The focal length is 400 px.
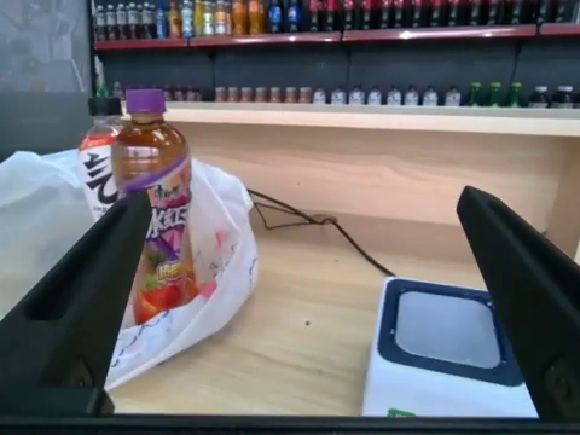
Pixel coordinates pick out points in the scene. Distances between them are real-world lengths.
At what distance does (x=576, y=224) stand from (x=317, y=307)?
0.344 m

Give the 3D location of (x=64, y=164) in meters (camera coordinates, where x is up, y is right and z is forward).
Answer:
(0.057, -0.243, 0.419)

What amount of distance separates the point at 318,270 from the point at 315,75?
1.688 meters

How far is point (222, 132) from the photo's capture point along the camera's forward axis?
672mm

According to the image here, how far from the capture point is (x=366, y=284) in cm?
46.1

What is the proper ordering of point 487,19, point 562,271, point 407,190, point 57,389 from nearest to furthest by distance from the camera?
point 57,389
point 562,271
point 407,190
point 487,19

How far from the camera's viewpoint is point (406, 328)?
0.288 m

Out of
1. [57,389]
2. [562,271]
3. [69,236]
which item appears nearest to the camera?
[57,389]

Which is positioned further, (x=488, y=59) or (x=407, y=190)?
(x=488, y=59)

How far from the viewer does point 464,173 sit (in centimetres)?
59.0

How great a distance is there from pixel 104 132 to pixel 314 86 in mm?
1757

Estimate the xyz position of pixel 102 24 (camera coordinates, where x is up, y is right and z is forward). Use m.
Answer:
(0.917, -0.894, 1.846)

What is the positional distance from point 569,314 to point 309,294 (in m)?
0.372

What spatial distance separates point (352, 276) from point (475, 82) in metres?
1.682

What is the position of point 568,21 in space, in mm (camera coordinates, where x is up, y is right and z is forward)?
(733, 1036, 1499)

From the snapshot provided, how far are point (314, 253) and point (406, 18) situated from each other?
4.996 feet

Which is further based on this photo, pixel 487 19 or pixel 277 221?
pixel 487 19

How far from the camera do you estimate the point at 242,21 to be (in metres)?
1.815

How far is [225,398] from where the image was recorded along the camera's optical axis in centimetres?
30.5

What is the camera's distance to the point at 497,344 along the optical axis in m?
0.271

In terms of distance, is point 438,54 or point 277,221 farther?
point 438,54

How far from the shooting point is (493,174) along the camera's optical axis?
0.578 metres

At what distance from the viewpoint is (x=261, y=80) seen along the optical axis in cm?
206.1
